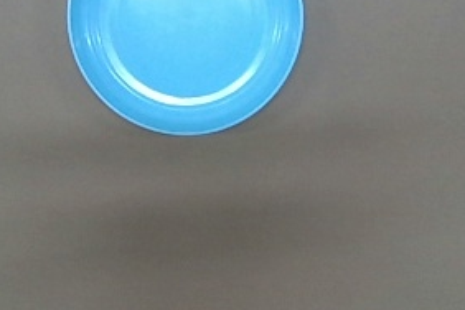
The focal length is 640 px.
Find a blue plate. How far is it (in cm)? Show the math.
Pixel: (185, 15)
Edge pixels: (68, 16), (302, 16)
Apparent size = 302 − 68 = 234 px
Physical size ≈ 19.7 cm
Distance from the camera = focal length × physical size / apparent size = 640 × 19.7 / 234 = 53.9 cm
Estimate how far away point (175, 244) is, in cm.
58.7
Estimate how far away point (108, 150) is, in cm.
57.4
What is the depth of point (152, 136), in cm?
57.2
